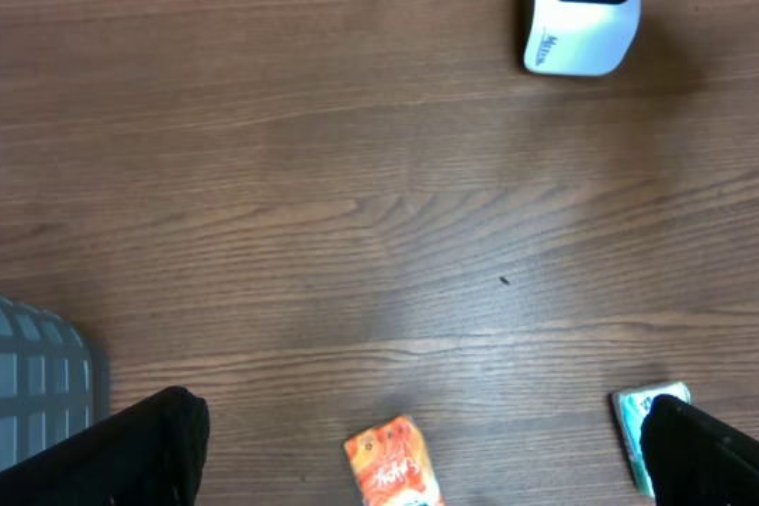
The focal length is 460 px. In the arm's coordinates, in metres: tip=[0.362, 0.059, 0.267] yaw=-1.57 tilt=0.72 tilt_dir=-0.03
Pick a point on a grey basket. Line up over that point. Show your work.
Grey basket: pixel (38, 367)
Going straight down, the gripper lands at: (407, 387)
Gap right in the picture ≈ -0.214 m
Gap up in the picture ≈ 0.009 m
Picture right, in the arm's axes = (cos(yaw), sin(yaw)) = (cos(-1.57), sin(-1.57)) = (0.001, -1.000)
Picture up, in the arm's axes = (-sin(yaw), cos(yaw)) = (1.000, 0.001)
Move = gap right × picture right + gap up × picture up = -0.214 × (0.001, -1.000) + 0.009 × (1.000, 0.001) = (0.009, 0.214) m
Goal = tip + move = (0.362, 0.059) + (0.009, 0.214) = (0.371, 0.273) m
Length of the move = √(0.009² + 0.214²) = 0.214 m
Lined up to begin with (within 0.02 m)? 0.214 ≥ 0.02, so no
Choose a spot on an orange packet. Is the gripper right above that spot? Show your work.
Orange packet: pixel (387, 450)
Going straight down, the gripper lands at: (407, 387)
Gap right in the picture ≈ -0.013 m
Gap up in the picture ≈ -0.043 m
Picture right, in the arm's axes = (cos(yaw), sin(yaw)) = (cos(-1.57), sin(-1.57)) = (0.001, -1.000)
Picture up, in the arm's axes = (-sin(yaw), cos(yaw)) = (1.000, 0.001)
Move = gap right × picture right + gap up × picture up = -0.013 × (0.001, -1.000) + (-0.043) × (1.000, 0.001) = (-0.043, 0.013) m
Goal = tip + move = (0.362, 0.059) + (-0.043, 0.013) = (0.319, 0.072) m
Length of the move = √((-0.043)² + 0.013²) = 0.045 m
Lined up (within 0.02 m)? 0.045 ≥ 0.02, so no
